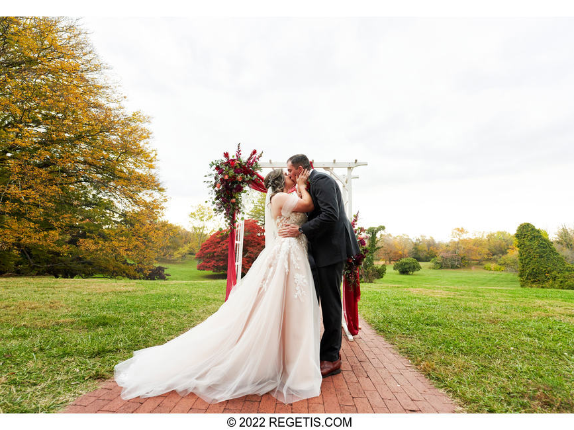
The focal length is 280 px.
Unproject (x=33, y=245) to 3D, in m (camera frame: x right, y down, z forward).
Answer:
(-8.37, 1.02, 9.28)

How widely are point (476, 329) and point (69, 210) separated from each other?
12.2m

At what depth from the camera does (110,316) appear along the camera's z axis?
488 cm

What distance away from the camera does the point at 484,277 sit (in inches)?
612

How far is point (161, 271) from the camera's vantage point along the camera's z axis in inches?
589

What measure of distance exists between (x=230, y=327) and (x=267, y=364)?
439 mm

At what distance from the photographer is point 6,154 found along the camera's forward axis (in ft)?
25.8

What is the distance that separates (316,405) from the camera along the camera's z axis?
7.08 ft

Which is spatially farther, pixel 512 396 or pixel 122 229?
pixel 122 229

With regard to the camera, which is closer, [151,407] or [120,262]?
[151,407]

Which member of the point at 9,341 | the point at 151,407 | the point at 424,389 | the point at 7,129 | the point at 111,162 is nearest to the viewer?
the point at 151,407

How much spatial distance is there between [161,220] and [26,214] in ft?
14.0

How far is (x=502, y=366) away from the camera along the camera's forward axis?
2910 millimetres

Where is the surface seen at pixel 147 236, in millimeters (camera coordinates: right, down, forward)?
(-5718, 885, 11483)

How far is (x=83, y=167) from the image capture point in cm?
1001

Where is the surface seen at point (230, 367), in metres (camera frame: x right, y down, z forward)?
(-0.47, 1.27, 2.32)

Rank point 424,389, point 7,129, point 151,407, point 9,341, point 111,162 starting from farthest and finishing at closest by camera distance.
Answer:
point 111,162
point 7,129
point 9,341
point 424,389
point 151,407

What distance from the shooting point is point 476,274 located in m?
16.7

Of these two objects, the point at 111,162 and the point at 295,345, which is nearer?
the point at 295,345

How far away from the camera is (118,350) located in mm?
3331

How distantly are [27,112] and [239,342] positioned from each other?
9.75m

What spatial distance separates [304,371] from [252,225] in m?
11.1

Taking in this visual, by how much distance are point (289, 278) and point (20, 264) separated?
13.0m
